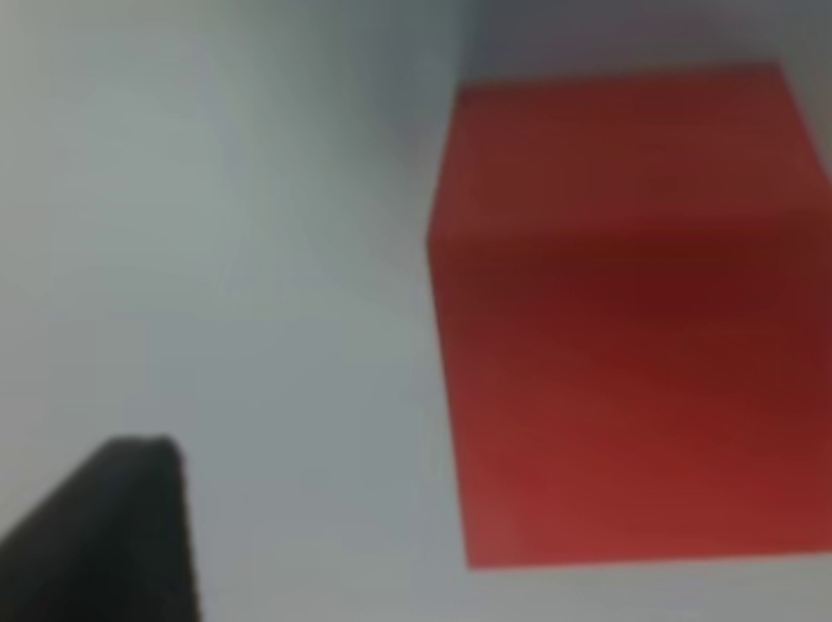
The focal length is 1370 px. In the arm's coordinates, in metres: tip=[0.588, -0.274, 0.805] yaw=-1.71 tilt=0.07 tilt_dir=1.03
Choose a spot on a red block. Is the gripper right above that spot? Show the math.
Red block: pixel (639, 322)
Going straight down, the gripper lands at: (539, 403)
Offset right in the picture ≈ 0.009 m
Offset up in the picture ≈ 0.009 m
Picture right, in the arm's axes = (cos(yaw), sin(yaw)) = (cos(-1.71), sin(-1.71)) = (-0.139, -0.990)
Picture up, in the arm's axes = (-sin(yaw), cos(yaw)) = (0.990, -0.139)
Move = offset right * picture right + offset up * picture up = 0.009 * (-0.139, -0.990) + 0.009 * (0.990, -0.139) = (0.008, -0.010) m
Goal = tip + move = (0.588, -0.274) + (0.008, -0.010) = (0.596, -0.284) m
Distance to move = sqrt(0.008^2 + (-0.010)^2) = 0.013 m
Lined up (within 0.02 m)? 0.013 < 0.02, so yes
